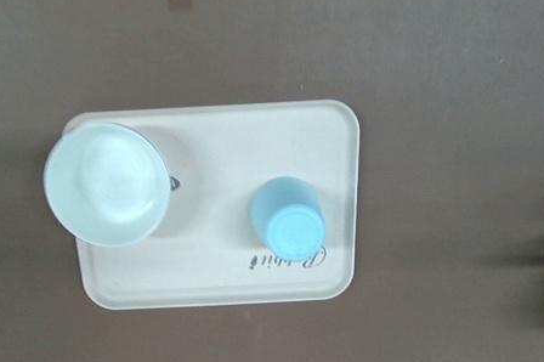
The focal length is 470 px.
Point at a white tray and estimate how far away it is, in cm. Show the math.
Location: (204, 256)
Edges: (210, 107), (221, 304)
Span in pixels = √((221 - 210)² + (304 - 107)²) = 197 px
True span ≈ 21.9 cm
Distance from the camera = focal length × true span / span in pixels = 470 × 21.9 / 197 = 52.2 cm
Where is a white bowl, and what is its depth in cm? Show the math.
Location: (107, 182)
Edges: (44, 184), (170, 184)
Span in pixels = 170 - 44 = 126 px
True span ≈ 12.0 cm
Distance from the camera = focal length × true span / span in pixels = 470 × 12.0 / 126 = 44.8 cm
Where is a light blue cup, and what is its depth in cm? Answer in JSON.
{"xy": [285, 214], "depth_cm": 42.7}
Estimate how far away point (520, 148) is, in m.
0.492
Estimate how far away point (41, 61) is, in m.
0.462
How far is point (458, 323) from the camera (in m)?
0.559
